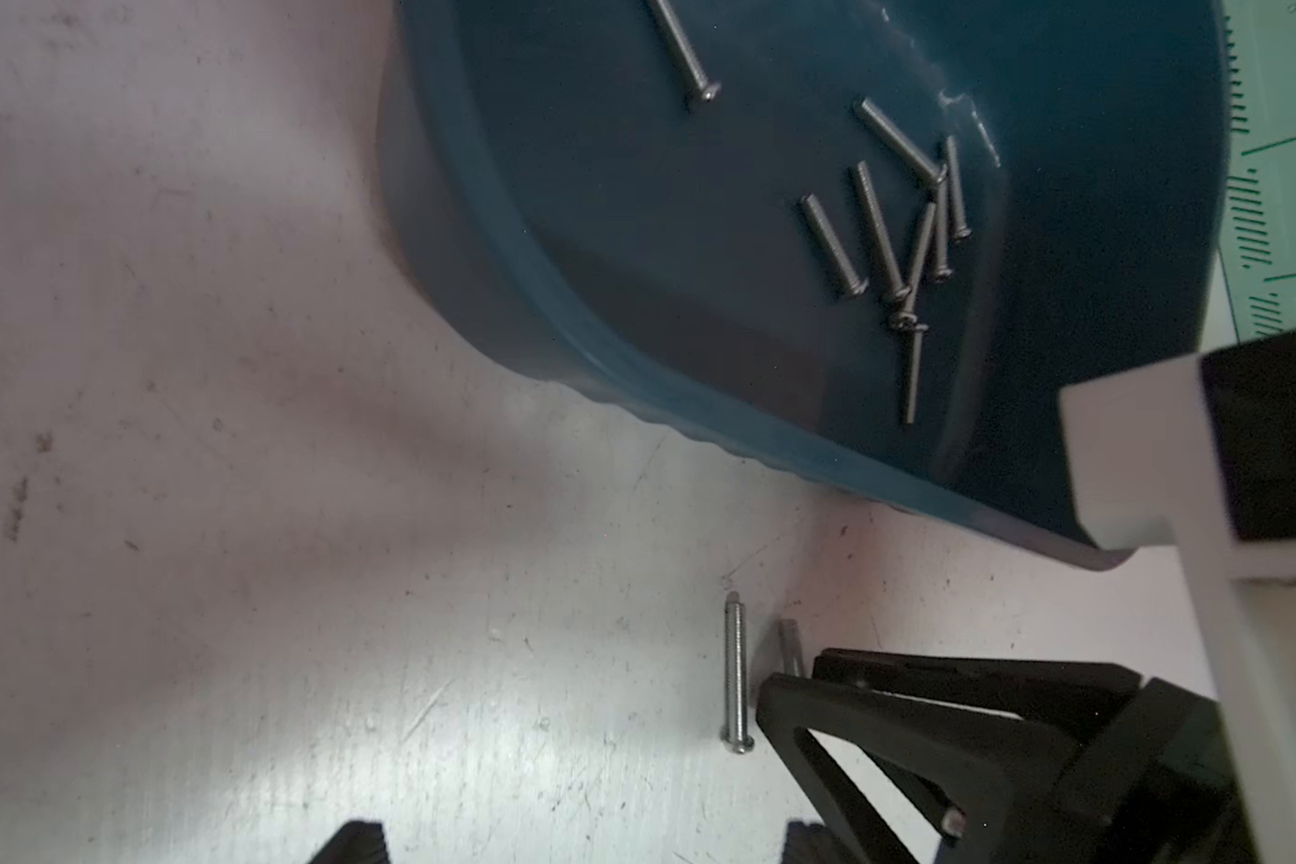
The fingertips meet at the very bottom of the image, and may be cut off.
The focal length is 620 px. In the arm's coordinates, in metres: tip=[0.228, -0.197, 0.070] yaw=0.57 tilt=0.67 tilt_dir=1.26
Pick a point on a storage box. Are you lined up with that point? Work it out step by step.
Storage box: at (603, 206)
Where the gripper would land if lowered vertically: (449, 726)
Offset right in the image ≈ 0.038 m
Offset up in the image ≈ 0.117 m
Image right, in the arm's axes = (cos(yaw), sin(yaw)) = (cos(0.57), sin(0.57)) = (0.842, 0.540)
Image up, in the arm's axes = (-sin(yaw), cos(yaw)) = (-0.540, 0.842)
Move = offset right × image right + offset up × image up = 0.038 × (0.842, 0.540) + 0.117 × (-0.540, 0.842) = (-0.031, 0.119) m
Target = tip + move = (0.228, -0.197) + (-0.031, 0.119) = (0.197, -0.078) m
Length of the move = √((-0.031)² + 0.119²) = 0.123 m
Lined up (within 0.02 m)? 0.123 ≥ 0.02, so no
